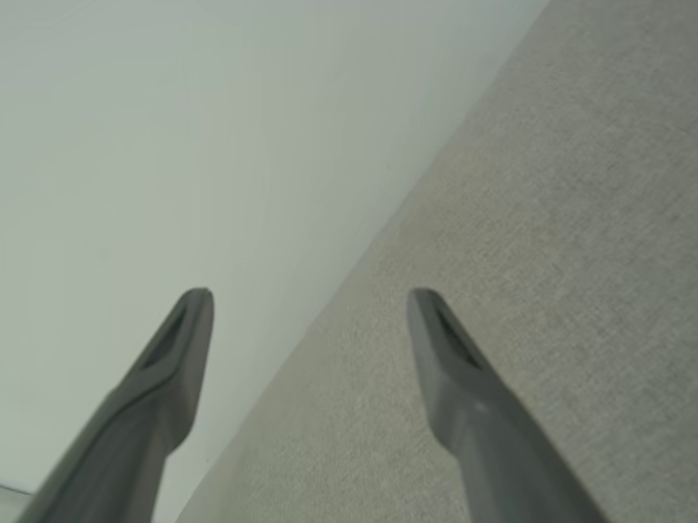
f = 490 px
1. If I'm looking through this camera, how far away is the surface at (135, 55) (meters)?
approximately 0.551 m
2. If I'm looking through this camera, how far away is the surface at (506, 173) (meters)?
approximately 0.312 m
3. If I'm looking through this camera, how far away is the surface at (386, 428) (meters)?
approximately 0.295 m
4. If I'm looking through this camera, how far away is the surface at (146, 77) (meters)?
approximately 0.564 m
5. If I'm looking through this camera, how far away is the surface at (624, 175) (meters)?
approximately 0.229 m
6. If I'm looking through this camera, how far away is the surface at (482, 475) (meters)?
approximately 0.072 m
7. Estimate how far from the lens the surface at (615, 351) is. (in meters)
approximately 0.193 m
